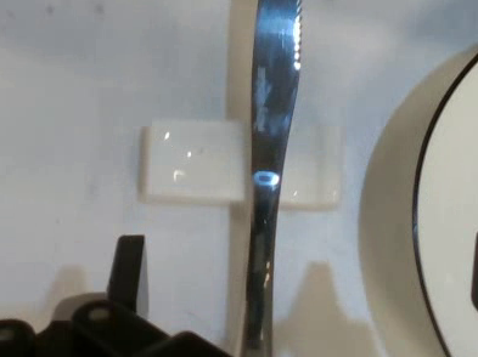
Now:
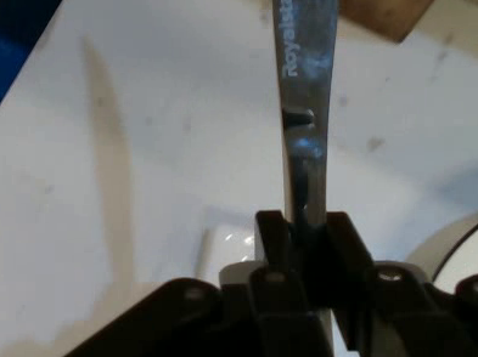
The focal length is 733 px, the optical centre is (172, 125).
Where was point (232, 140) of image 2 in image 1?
[157, 15]
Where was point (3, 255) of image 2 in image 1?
out of view
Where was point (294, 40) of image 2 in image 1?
moved
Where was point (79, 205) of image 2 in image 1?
out of view
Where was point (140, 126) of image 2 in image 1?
[41, 18]
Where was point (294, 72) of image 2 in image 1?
moved
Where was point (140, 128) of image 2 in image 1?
[41, 20]
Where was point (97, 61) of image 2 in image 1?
out of view
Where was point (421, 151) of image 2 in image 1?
out of view
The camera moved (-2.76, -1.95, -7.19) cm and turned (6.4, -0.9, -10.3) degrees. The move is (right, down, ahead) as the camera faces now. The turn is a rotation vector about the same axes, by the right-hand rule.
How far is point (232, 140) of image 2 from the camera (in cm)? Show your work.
In image 1: (157, 15)
Lens distortion: small
With the camera's turn undone = (157, 15) rotated by (-6.4, 0.9, 10.3) degrees = (181, 97)
Shift in x = 181 − 232 = -51 px
Pixels from centre = 181 − 172 = 9 px
Depth = (focal length × move right − pixels from centre × move ahead) / shift = (733 × (-2.76) − 9 × (-7.19)) / (-51) = (-2023.08 − (-64.71)) / (-51) = -1958.37 / (-51) = 38.4 cm
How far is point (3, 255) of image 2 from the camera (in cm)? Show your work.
In image 1: out of view, so can't triangulate
Estimated depth ≈ 36.2 cm
